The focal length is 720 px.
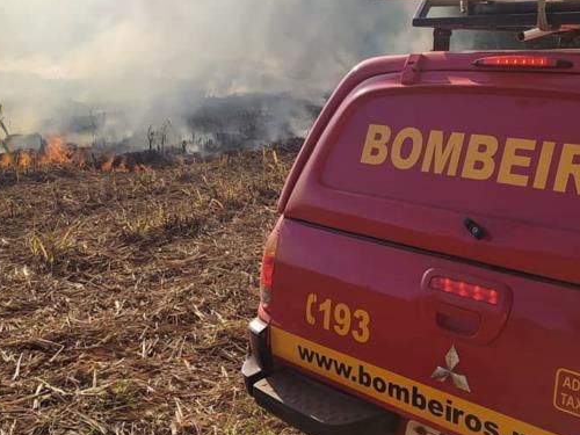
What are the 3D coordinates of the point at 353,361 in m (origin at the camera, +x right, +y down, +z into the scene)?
(0.22, 0.49, 2.47)

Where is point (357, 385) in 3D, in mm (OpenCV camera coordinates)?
(232, 572, 2485)

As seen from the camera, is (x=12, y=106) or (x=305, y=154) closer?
(x=305, y=154)

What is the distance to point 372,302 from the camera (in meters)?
2.37

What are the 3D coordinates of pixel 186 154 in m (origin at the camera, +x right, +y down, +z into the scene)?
(-1.53, -0.93, 10.60)

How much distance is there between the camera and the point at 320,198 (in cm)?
263

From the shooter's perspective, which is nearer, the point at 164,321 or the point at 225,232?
the point at 164,321

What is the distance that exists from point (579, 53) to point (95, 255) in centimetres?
405

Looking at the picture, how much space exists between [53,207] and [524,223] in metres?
5.62

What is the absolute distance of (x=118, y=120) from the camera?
12.8 meters

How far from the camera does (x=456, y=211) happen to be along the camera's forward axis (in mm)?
2239

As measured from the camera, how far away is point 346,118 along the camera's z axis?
8.81ft

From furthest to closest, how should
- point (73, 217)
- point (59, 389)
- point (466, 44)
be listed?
point (466, 44) > point (73, 217) > point (59, 389)

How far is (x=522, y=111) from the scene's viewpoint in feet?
7.16

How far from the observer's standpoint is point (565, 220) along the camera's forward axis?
6.59ft

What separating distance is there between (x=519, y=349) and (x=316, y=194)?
96 cm

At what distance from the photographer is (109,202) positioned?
714 centimetres

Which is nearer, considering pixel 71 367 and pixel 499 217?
pixel 499 217

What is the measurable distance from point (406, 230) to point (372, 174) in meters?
0.30

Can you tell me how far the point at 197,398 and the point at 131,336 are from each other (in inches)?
31.1

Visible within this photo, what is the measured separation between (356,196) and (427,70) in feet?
1.66

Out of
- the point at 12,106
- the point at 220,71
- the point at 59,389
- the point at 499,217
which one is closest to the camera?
the point at 499,217

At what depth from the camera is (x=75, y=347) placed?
3945 millimetres
